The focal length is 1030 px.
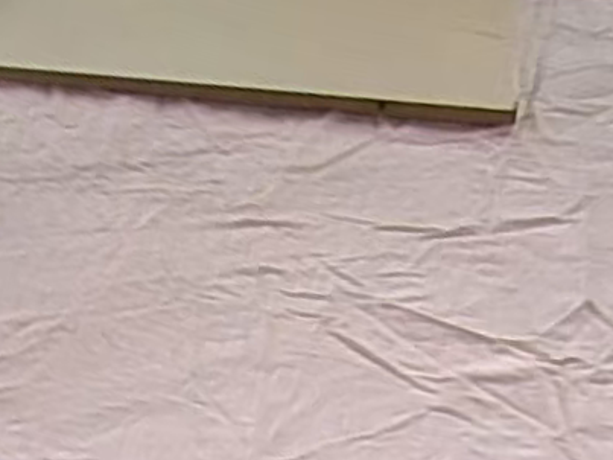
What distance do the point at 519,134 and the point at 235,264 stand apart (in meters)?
0.224

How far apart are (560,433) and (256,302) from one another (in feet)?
0.577

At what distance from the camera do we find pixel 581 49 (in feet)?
2.558

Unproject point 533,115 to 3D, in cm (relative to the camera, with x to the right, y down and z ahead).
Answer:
(15.3, -7.7, 72.0)

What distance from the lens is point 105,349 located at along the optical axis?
21.47 inches

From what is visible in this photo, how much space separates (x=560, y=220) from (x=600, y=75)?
6.46 inches

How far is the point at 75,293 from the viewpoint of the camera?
1.888ft

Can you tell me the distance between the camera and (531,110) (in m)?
0.725

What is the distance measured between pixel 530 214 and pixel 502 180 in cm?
3.7

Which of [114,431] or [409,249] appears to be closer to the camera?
[114,431]

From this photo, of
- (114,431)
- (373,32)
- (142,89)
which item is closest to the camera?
(114,431)

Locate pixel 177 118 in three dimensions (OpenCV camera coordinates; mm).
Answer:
(-90, -77, 716)

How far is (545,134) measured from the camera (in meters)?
0.703

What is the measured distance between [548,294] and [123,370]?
0.785ft

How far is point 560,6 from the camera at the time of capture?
82.9cm

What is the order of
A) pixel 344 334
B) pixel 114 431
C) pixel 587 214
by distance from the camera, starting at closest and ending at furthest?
pixel 114 431 → pixel 344 334 → pixel 587 214

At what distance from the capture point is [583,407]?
528mm

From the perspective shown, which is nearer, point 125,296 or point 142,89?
point 125,296

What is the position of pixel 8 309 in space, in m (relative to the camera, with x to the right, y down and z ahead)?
(-0.166, 0.044, 0.562)

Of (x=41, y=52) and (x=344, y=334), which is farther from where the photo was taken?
(x=41, y=52)

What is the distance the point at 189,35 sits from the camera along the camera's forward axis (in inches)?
32.60

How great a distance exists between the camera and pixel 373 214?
25.31 inches

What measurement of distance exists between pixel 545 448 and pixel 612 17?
0.427 m
